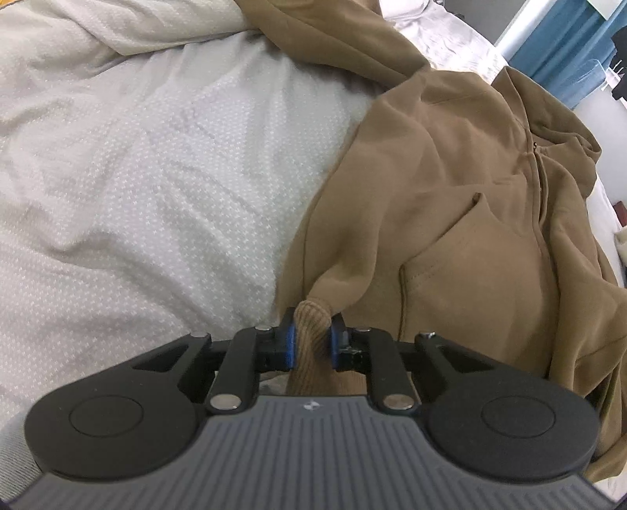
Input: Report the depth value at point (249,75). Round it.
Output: about 29 cm
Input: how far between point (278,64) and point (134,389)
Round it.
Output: about 37 cm
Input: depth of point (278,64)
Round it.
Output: about 31 cm
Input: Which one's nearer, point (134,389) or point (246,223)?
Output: point (134,389)
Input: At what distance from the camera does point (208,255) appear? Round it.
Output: about 20 cm
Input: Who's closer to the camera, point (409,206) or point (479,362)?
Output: point (479,362)
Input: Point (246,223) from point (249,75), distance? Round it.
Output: about 20 cm
